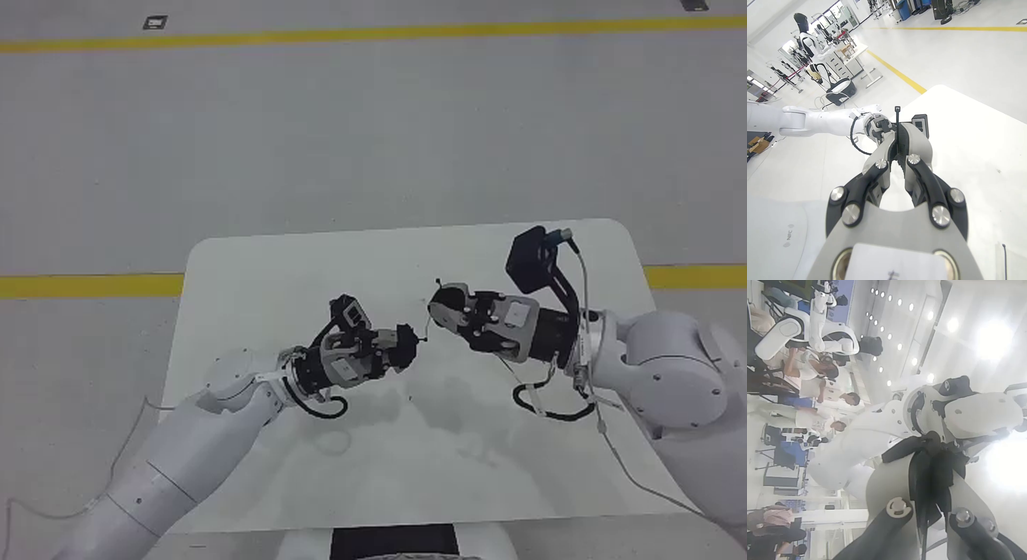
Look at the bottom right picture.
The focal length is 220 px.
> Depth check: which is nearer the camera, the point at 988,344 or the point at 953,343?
The point at 988,344
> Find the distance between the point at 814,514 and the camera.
5.65 m
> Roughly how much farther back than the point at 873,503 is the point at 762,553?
3.01 m
